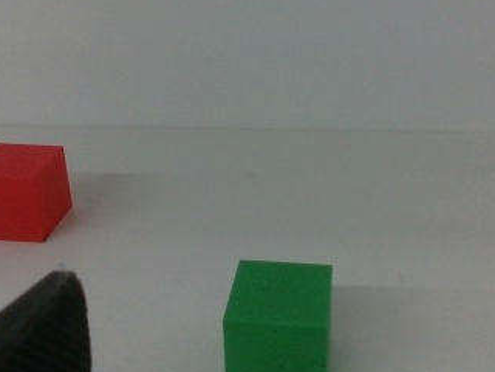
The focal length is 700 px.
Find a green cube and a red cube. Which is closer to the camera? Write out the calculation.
Green cube: pixel (276, 316), depth ≈ 33.1 cm
Red cube: pixel (14, 182), depth ≈ 46.4 cm
Comparison: 33.1 < 46.4
Closer: green cube
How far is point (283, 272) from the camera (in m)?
0.361
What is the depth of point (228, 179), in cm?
54.6
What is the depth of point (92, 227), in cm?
48.5
